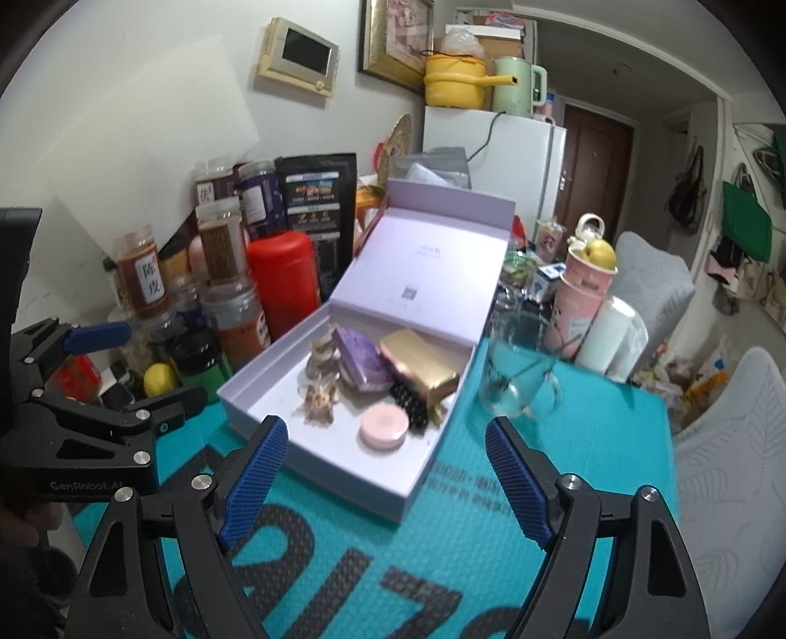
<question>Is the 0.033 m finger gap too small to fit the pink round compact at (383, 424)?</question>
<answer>yes</answer>
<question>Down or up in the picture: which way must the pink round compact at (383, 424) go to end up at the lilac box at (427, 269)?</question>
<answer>up</answer>
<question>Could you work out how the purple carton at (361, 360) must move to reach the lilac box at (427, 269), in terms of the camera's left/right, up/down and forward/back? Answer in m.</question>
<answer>0.088 to the right, 0.126 up, 0.083 forward</answer>
